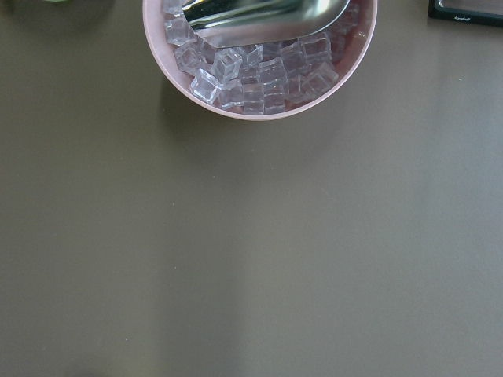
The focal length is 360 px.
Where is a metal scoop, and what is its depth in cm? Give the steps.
Location: (225, 23)
Edge pixels: (189, 23), (330, 23)
Apparent size = 330 − 189 = 141 px
Physical size ≈ 12.3 cm
Depth = focal length × physical size ÷ apparent size = 360 × 12.3 ÷ 141 = 31.4 cm
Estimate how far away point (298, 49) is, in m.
0.336
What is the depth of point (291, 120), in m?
0.394
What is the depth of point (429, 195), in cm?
38.3
